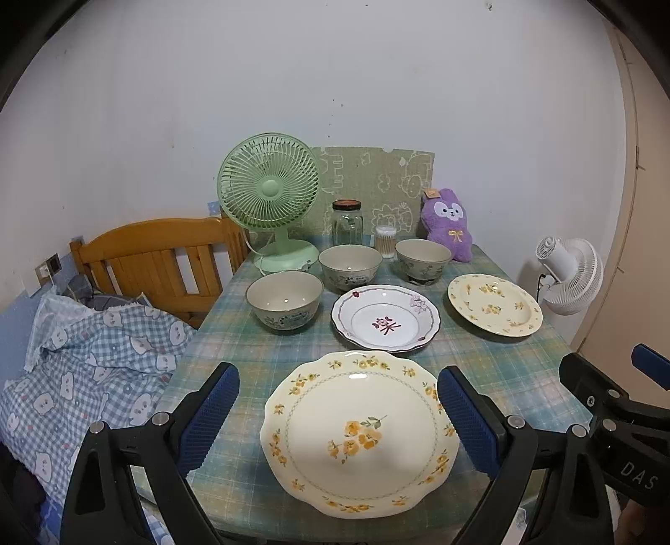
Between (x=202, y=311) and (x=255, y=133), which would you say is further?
(x=202, y=311)

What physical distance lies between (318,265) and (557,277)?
2.602ft

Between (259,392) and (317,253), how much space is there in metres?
0.433

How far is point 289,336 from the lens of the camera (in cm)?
41.3

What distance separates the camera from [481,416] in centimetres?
7.0

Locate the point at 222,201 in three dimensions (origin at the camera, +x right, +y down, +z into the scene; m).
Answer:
(-0.239, -0.187, 0.471)

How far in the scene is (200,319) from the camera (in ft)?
2.980

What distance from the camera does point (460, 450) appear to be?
0.759 ft

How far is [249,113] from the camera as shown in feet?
1.848

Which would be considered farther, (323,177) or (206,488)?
(323,177)

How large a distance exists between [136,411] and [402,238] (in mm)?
878

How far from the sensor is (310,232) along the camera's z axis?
0.770 metres

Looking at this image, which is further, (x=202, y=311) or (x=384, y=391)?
(x=202, y=311)

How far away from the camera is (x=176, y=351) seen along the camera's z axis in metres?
0.703

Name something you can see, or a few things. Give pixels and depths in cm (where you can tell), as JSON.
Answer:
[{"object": "red motif", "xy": [386, 321], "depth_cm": 43.1}, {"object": "cotton-swab tub", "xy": [385, 241], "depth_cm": 63.9}, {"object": "glass jar", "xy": [346, 222]}, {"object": "purple plush", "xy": [448, 222], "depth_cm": 62.4}, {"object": "deep yellow-flowered plate", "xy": [494, 304], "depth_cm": 46.3}, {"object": "green fan", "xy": [268, 197], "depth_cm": 47.0}]

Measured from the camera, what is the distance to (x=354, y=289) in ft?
1.545

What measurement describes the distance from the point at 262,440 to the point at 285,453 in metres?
0.028

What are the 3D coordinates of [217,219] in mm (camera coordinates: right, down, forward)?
(-368, -224, 702)
